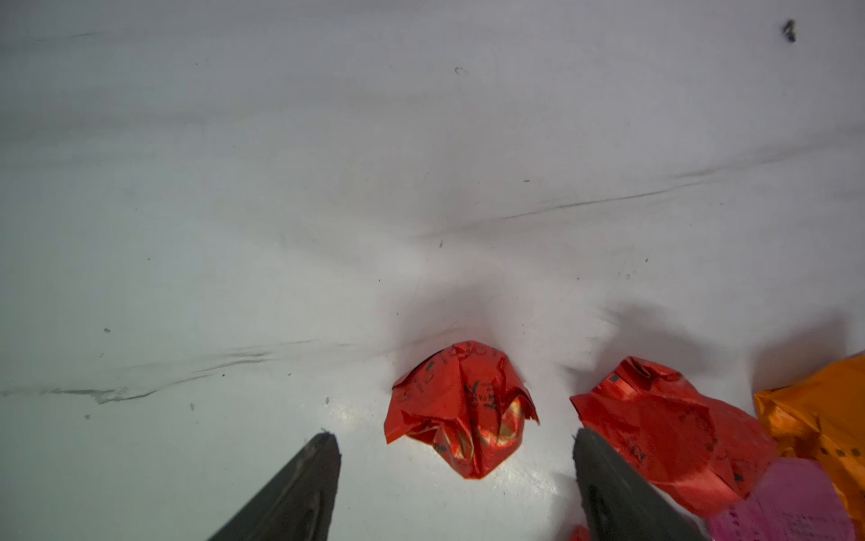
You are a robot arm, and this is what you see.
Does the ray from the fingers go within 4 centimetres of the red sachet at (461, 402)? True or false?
true

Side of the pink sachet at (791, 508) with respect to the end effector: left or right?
right

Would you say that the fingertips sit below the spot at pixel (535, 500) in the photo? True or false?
false

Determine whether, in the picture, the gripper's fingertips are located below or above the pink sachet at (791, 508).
above

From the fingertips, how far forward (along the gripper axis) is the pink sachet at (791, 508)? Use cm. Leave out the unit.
1.6

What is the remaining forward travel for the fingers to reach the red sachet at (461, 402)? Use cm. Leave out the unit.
2.5

